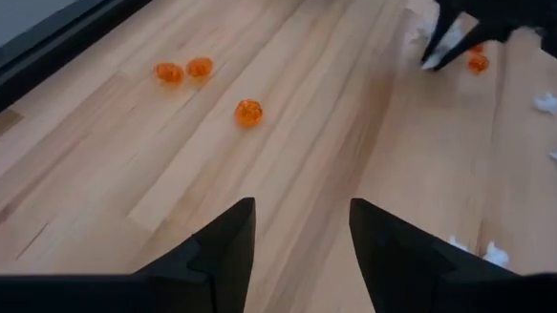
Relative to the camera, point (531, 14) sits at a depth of 10.4in.
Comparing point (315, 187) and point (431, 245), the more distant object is point (315, 187).
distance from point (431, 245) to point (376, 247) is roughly 0.6in
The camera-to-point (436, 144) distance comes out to 11.9in.
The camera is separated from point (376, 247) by 3.3in.
